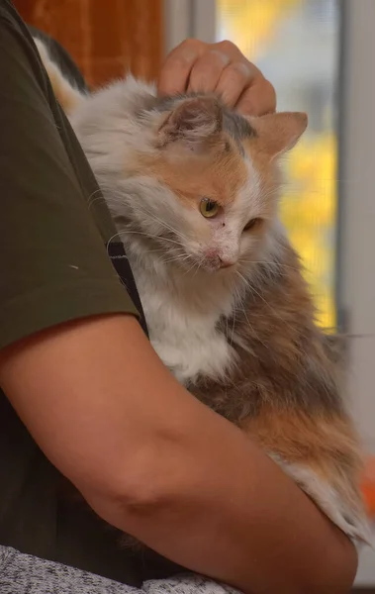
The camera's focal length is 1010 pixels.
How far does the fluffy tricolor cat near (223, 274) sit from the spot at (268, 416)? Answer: Roughly 114 millimetres
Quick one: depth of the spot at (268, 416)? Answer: Roughly 693 millimetres
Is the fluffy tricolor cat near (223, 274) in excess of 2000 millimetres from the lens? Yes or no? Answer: No
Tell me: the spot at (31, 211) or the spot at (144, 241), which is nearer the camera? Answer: The spot at (31, 211)
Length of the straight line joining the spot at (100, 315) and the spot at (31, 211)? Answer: Roughly 64 millimetres
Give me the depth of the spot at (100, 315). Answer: Roughly 525 millimetres
